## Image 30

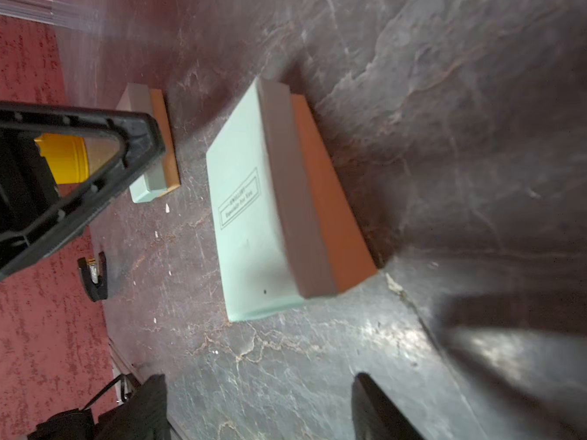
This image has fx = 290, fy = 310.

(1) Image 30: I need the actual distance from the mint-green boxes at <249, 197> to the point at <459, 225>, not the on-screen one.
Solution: About 2.7 inches
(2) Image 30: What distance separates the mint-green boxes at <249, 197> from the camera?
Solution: About 4.4 inches
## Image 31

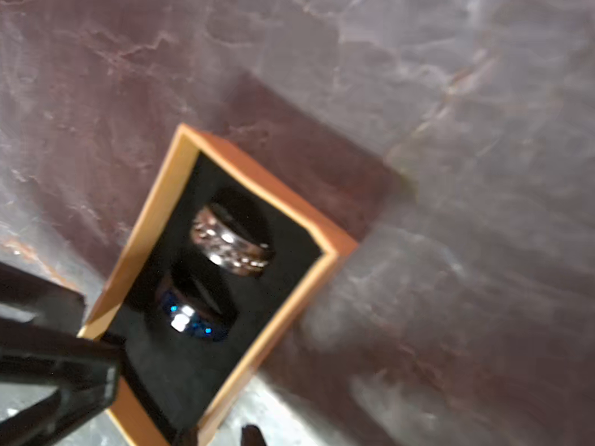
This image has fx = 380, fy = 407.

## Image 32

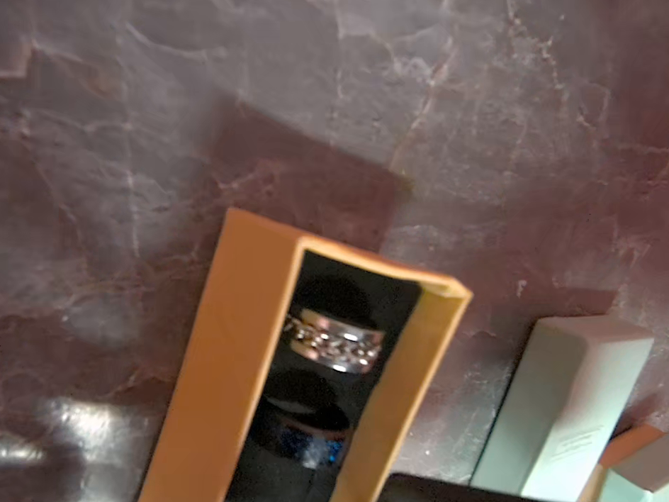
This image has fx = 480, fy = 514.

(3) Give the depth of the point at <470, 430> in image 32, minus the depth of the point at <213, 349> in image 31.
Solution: 3.1 inches
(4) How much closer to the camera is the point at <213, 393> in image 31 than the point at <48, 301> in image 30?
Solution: 18.5 inches
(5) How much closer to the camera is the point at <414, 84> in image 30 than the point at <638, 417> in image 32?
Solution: 7.2 inches
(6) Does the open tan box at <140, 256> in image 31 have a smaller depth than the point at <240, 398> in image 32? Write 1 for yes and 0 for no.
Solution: 0
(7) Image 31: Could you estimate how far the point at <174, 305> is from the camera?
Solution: About 3.8 inches
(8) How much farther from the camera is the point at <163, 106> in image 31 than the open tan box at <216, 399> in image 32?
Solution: 1.4 inches
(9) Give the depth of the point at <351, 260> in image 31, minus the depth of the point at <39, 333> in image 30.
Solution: -18.0 inches
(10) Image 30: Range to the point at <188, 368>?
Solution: About 11.2 inches
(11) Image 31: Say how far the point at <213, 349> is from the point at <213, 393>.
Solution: About 0.5 inches
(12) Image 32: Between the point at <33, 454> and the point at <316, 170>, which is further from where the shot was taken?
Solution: The point at <316, 170>
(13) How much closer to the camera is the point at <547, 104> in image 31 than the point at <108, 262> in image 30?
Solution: 16.5 inches
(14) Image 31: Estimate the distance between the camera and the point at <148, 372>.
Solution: About 4.3 inches
